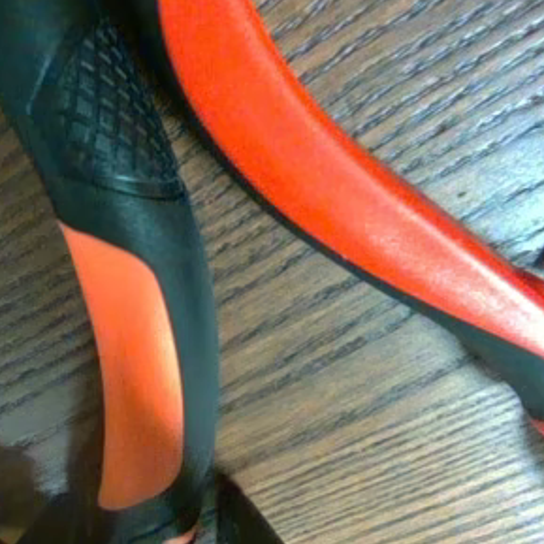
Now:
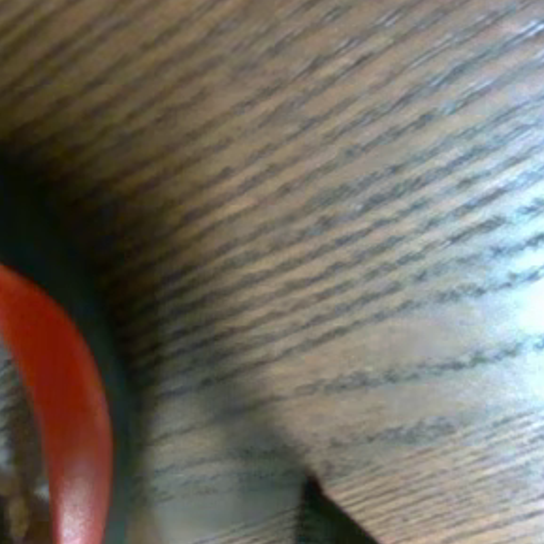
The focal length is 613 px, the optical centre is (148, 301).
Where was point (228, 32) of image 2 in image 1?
out of view
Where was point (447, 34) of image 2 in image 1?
out of view
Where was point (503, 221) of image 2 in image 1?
out of view
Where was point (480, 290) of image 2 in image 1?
out of view
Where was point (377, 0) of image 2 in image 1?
out of view
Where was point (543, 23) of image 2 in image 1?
out of view
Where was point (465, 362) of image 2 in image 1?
out of view
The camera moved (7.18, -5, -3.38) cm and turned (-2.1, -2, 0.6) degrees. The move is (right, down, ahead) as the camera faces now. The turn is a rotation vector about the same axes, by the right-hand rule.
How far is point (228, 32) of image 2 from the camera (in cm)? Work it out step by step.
In image 1: out of view, so can't triangulate
Estimated depth ≈ 6.7 cm
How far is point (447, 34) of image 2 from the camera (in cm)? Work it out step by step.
In image 1: out of view, so can't triangulate
Estimated depth ≈ 6.4 cm
